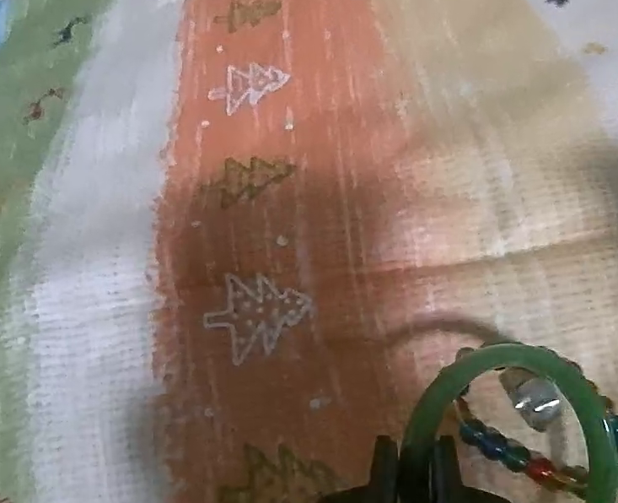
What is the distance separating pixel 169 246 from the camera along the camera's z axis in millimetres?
214

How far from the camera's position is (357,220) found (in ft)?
0.682

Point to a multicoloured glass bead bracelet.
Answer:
(508, 451)

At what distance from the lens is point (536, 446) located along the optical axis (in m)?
0.154

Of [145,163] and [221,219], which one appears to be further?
[145,163]

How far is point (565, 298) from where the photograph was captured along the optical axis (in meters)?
0.178

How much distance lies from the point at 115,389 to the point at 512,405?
14.8cm

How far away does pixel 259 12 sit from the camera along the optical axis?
29.3 cm

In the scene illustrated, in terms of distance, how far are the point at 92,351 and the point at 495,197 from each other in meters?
0.176

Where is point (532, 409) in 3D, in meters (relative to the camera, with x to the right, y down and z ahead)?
(0.076, 0.054, 0.160)

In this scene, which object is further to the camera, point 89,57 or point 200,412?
point 89,57

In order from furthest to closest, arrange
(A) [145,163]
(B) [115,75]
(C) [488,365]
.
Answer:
(B) [115,75]
(A) [145,163]
(C) [488,365]

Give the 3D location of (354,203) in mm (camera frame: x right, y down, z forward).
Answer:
(18, -20, 212)

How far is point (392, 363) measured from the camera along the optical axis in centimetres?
17.8

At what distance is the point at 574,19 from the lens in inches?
10.13

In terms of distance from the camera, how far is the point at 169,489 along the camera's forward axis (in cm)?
16.4

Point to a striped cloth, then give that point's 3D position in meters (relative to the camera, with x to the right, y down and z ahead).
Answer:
[488,108], at (0.081, -0.070, 0.228)

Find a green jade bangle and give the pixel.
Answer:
(598, 472)

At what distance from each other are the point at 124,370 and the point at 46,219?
0.098 metres

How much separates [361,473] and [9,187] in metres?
0.239
